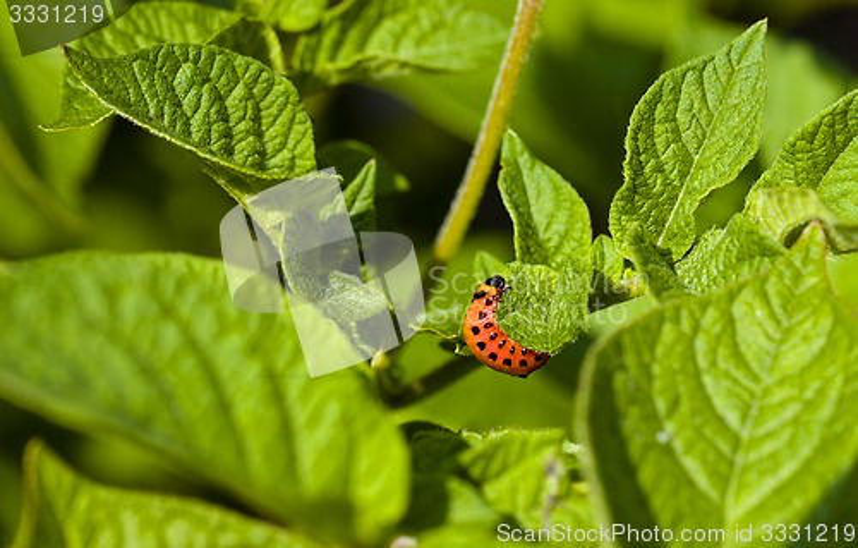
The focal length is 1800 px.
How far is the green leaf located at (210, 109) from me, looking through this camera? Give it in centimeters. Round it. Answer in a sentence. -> The green leaf located at (210, 109) has a depth from the camera of 17 centimeters.
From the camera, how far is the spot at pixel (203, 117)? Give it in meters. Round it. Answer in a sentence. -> The distance between the lens and the spot at pixel (203, 117) is 0.17 meters.
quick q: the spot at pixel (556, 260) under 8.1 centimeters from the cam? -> no
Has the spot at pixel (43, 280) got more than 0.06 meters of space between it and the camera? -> yes
